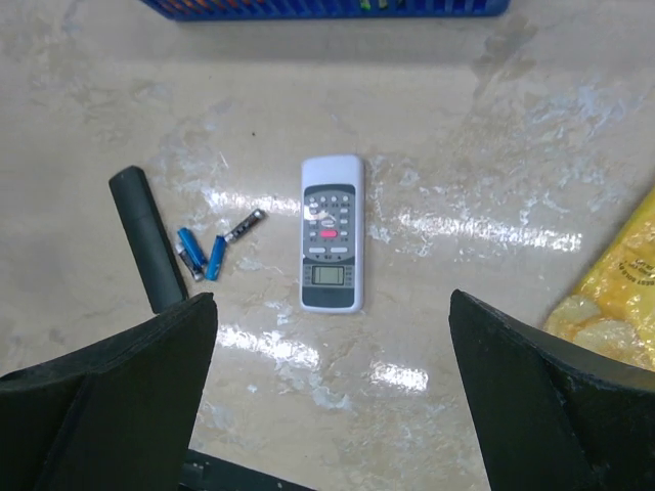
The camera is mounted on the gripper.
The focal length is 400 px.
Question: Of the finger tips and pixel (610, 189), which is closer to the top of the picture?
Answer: Pixel (610, 189)

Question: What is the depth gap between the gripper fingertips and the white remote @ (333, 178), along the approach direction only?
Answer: Approx. 18.1cm

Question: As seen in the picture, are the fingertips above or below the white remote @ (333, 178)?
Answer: Below

